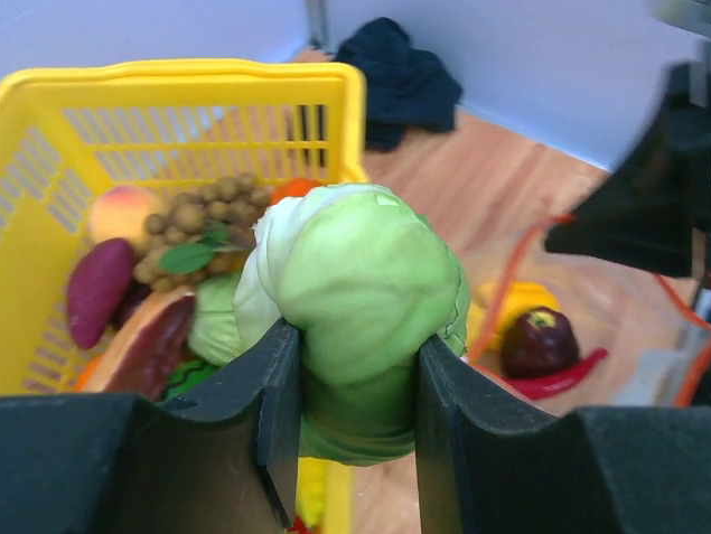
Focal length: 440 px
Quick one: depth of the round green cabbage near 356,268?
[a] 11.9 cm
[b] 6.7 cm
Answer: [a] 11.9 cm
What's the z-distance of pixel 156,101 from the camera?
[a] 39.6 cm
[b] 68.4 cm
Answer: [a] 39.6 cm
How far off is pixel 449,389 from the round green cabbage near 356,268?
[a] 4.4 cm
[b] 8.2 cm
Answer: [a] 4.4 cm
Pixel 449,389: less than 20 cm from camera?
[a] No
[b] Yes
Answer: [b] Yes
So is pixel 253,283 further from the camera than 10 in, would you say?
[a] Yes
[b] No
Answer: [b] No
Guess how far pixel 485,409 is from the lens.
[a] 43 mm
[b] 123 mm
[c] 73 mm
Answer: [c] 73 mm
